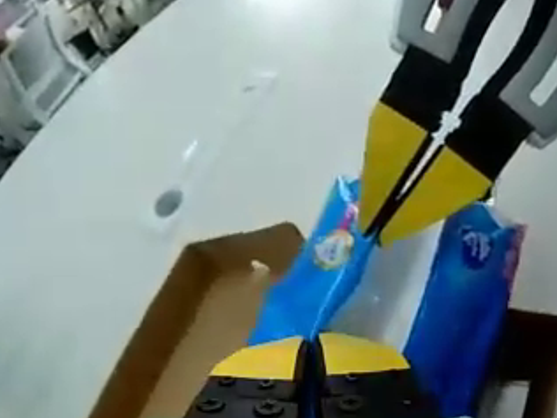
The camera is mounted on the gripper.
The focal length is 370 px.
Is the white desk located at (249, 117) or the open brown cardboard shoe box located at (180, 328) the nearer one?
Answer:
the open brown cardboard shoe box
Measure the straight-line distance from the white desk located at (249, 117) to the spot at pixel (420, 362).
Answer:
43.2 cm
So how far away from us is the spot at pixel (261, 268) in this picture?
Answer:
28.8 cm
